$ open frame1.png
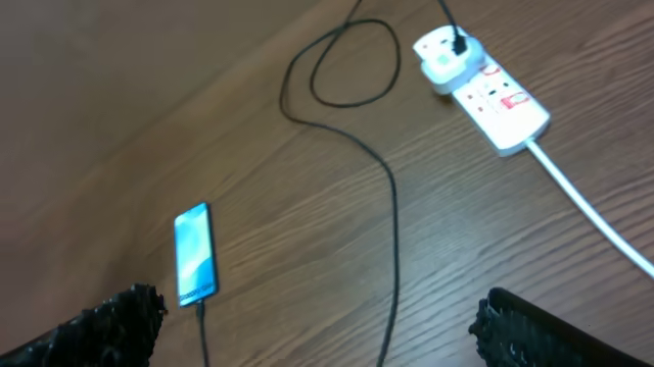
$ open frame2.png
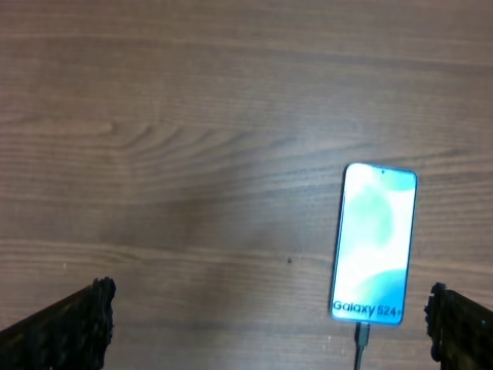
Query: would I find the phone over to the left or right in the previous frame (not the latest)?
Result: left
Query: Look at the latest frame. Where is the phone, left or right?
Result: right
